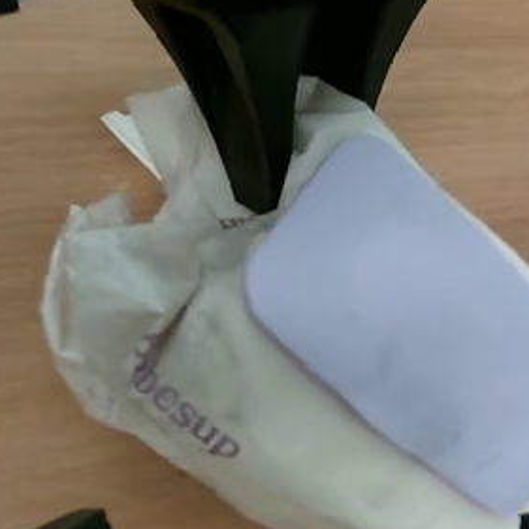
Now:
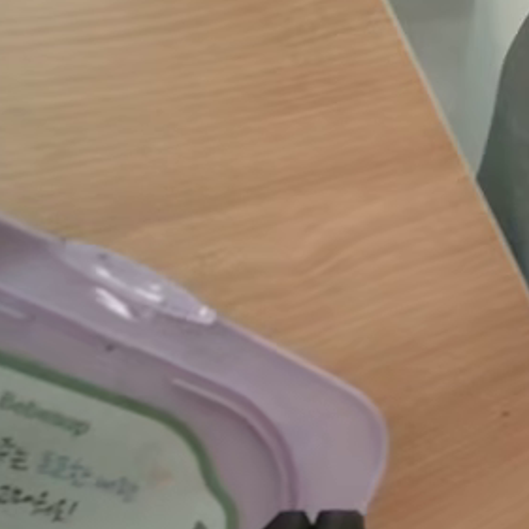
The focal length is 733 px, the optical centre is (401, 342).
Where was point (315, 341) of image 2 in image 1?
[517, 153]
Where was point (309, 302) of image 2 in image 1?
[515, 125]
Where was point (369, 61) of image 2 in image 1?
out of view
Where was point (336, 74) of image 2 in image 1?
out of view
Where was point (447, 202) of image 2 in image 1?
out of view
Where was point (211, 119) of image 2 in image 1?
out of view
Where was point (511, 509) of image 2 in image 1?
out of view
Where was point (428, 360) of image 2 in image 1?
out of view
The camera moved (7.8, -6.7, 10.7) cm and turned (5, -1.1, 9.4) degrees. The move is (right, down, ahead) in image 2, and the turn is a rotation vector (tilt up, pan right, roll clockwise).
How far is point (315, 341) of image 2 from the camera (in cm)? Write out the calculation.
Same point in image 1: (517, 153)
Lens distortion: small
Corrected for the turn = (517, 153) rotated by (-5, 1.1, -9.4) degrees = (502, 202)
Shift in x = 502 - 315 = 187 px
Pixels from centre = 502 - 401 = 101 px
Depth = (focal length · move right - pixels from centre · move ahead) / shift = (733 · 7.8 - 101 · 10.7) / 187 = (5717.4 - 1080.7) / 187 = 4636.7 / 187 = 24.8 cm
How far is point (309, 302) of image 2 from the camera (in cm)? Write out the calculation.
Same point in image 1: (515, 125)
Lens distortion: small
Corrected for the turn = (515, 125) rotated by (-5, 1.1, -9.4) degrees = (496, 176)
Shift in x = 496 - 309 = 187 px
Pixels from centre = 496 - 401 = 95 px
Depth = (focal length · move right - pixels from centre · move ahead) / shift = (733 · 7.8 - 95 · 10.7) / 187 = (5717.4 - 1016.5) / 187 = 4700.9 / 187 = 25.1 cm
